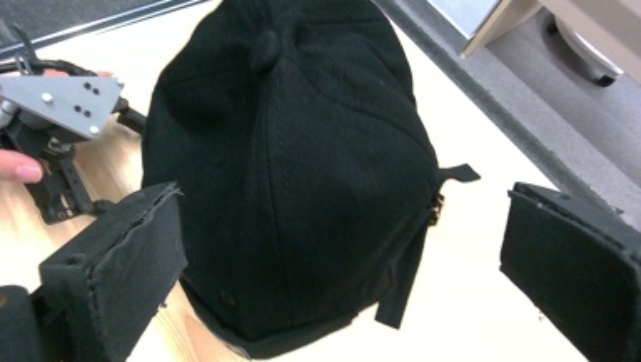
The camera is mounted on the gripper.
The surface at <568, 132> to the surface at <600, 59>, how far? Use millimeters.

380 millimeters.

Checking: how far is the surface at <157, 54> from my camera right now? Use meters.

0.443 meters.

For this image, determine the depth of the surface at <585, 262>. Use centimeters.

6.9 centimeters.

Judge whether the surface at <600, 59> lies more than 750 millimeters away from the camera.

Yes.

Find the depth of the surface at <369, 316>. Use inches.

14.3 inches.

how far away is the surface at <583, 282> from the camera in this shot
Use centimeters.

7.0 centimeters.

